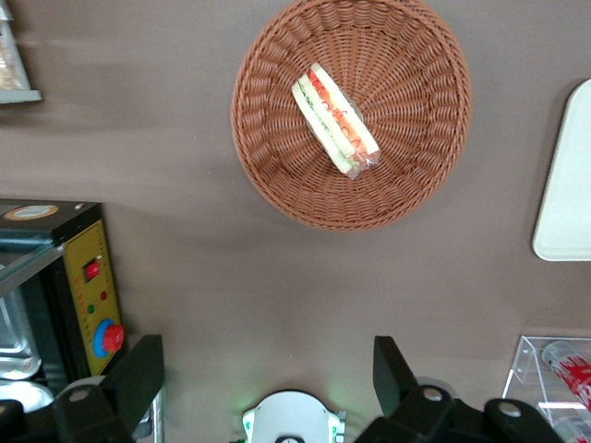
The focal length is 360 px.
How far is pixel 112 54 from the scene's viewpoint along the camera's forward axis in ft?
1.555

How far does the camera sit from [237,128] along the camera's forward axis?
452mm

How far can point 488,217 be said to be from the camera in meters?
0.543

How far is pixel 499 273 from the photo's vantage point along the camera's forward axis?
57.7 centimetres

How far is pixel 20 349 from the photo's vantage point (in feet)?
1.715

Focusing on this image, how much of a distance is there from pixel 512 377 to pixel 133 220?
28.18 inches

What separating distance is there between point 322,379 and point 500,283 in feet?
1.167

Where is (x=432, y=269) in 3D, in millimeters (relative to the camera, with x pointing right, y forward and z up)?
(217, 578, -70)

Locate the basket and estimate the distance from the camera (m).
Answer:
[276,175], 0.500 m

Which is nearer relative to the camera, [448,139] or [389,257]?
[448,139]

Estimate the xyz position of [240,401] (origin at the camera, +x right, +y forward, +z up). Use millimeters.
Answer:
(-112, 693, -340)

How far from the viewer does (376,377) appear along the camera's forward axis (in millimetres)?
144

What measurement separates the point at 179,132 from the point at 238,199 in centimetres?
12.7

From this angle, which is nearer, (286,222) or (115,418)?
(115,418)

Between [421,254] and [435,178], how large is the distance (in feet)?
0.492

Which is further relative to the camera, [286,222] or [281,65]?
[286,222]

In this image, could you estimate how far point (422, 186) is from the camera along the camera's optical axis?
1.570 ft

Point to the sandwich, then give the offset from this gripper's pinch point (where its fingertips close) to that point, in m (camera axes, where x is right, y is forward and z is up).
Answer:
(333, 121), offset (0.053, 0.241, 0.171)

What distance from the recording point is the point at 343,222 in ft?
1.628
